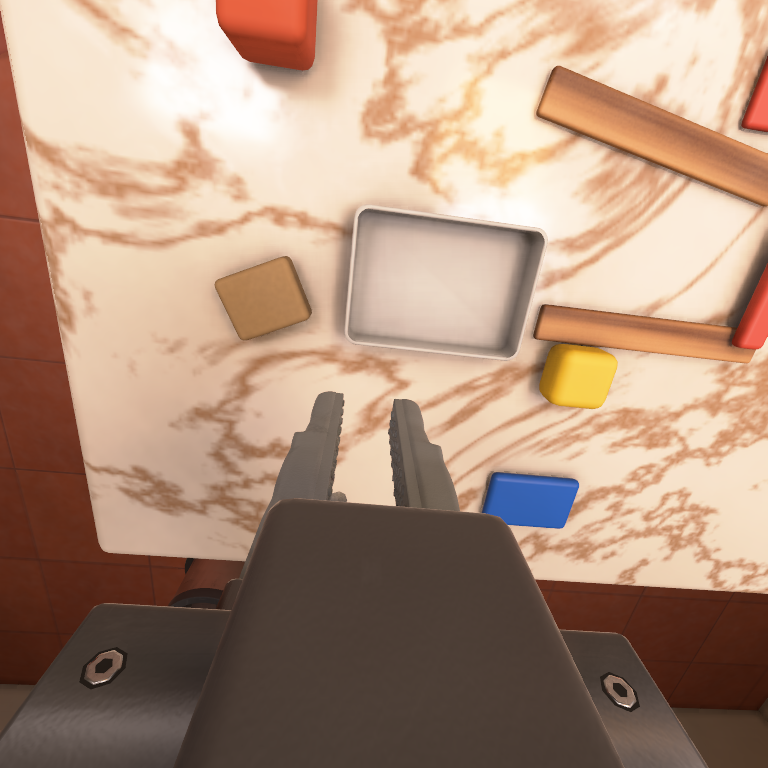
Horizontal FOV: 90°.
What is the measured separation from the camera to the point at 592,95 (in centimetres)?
26.3

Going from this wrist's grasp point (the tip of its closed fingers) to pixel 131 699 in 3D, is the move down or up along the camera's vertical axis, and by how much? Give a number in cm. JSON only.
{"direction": "down", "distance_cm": 2.4}

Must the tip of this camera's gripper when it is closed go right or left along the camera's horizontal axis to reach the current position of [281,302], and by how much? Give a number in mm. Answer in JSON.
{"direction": "left", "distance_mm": 70}

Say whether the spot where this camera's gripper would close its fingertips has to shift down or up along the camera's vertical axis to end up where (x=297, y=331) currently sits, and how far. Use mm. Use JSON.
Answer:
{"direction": "up", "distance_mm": 57}

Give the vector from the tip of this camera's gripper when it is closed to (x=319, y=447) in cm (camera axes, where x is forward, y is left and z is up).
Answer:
(-4.8, 1.3, -0.7)

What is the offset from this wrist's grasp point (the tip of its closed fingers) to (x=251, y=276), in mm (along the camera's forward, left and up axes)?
(116, 91, 92)

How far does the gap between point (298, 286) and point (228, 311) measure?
5.7 centimetres

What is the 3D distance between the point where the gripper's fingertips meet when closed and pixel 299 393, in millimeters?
188

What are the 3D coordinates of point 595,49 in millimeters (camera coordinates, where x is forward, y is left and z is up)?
(260, -143, 227)

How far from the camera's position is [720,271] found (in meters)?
0.318

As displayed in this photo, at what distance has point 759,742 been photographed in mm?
1916

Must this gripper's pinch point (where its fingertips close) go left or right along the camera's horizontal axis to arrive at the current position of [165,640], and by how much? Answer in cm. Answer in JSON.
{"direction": "left", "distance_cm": 2.2}

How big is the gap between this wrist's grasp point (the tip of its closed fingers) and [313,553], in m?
0.128

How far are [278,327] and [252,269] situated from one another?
0.046m

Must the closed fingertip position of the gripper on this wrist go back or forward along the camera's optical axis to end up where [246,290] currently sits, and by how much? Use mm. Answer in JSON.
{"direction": "forward", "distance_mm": 120}

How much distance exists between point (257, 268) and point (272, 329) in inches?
1.82

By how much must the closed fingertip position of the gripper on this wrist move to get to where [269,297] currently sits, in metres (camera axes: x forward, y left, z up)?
(0.122, 0.079, 0.078)

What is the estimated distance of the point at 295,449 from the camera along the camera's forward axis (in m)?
0.118

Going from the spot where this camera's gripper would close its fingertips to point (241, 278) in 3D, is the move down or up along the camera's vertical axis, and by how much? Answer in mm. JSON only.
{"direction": "up", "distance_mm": 91}

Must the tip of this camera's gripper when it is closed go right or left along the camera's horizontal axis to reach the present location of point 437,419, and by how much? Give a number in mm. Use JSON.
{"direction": "right", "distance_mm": 57}
